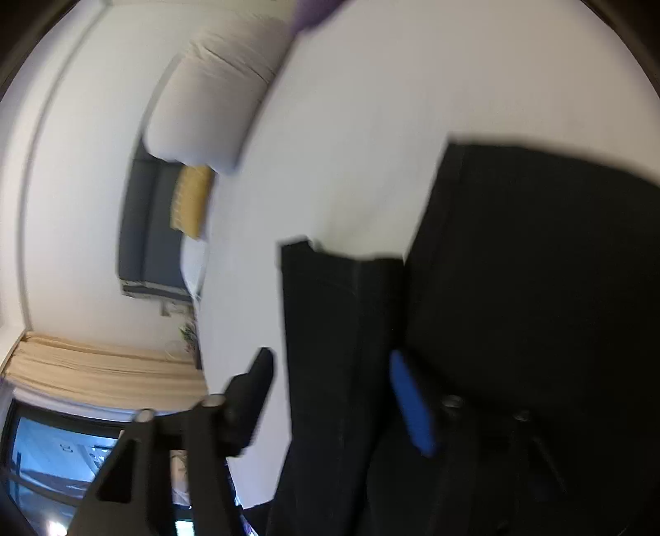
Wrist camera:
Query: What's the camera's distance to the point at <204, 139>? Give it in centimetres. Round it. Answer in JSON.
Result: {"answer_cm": 68}
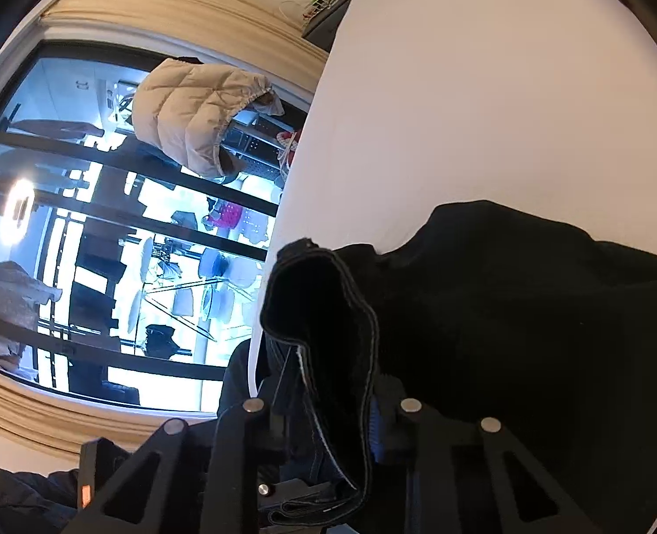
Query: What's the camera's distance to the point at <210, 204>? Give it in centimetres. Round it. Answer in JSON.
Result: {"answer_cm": 260}
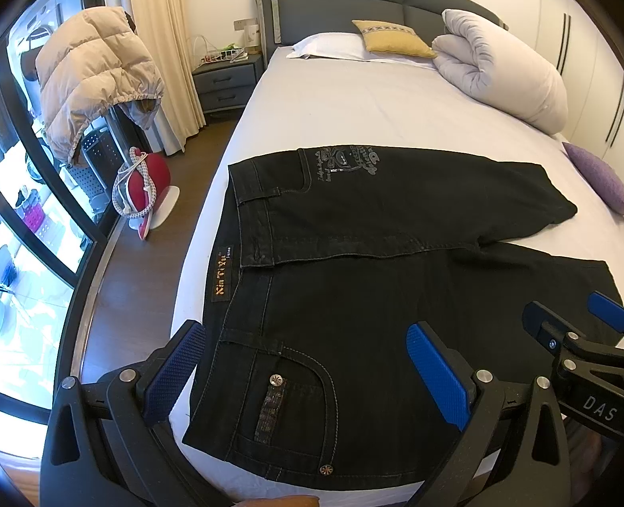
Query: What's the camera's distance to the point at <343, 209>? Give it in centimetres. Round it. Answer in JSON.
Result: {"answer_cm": 48}
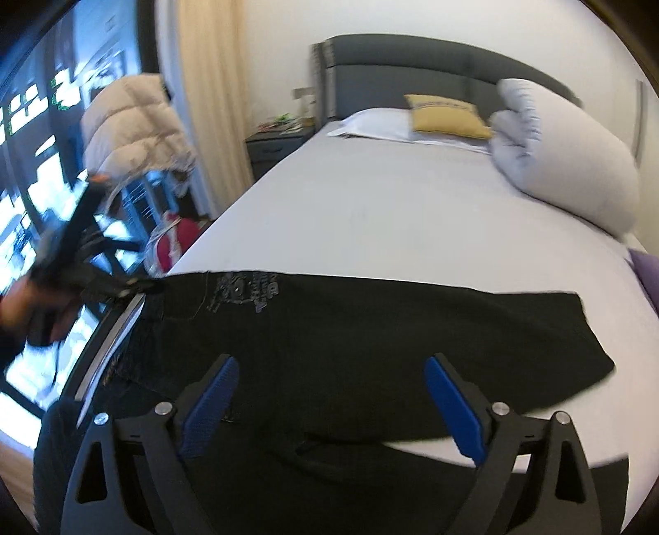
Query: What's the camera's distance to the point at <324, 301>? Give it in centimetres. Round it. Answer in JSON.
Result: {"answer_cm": 31}
